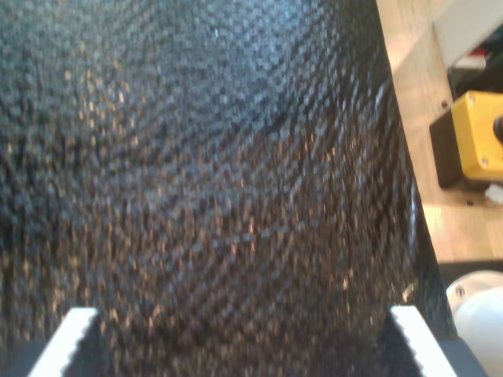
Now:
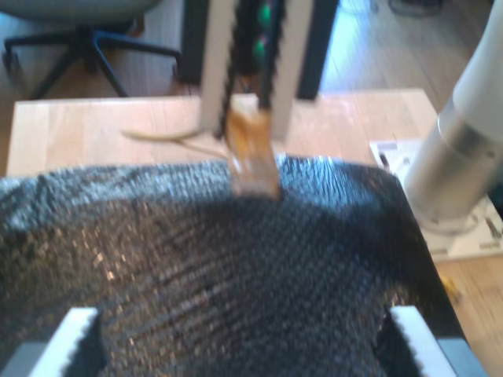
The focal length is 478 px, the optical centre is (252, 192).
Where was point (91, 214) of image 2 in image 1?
out of view
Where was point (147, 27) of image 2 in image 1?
out of view
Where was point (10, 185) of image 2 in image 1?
out of view
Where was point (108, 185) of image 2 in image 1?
out of view
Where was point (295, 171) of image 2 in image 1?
out of view
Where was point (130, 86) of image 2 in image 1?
out of view
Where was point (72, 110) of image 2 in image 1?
out of view
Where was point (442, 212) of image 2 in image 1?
out of view
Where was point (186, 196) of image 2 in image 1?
out of view
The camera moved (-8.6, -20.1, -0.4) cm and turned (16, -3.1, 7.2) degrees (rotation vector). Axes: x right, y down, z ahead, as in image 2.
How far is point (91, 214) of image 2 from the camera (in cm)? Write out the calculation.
Match in image 1: out of view, so can't triangulate
Depth by eye ≈ 45.0 cm
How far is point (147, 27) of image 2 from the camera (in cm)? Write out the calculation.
Match in image 1: out of view, so can't triangulate
Depth by eye ≈ 193.0 cm
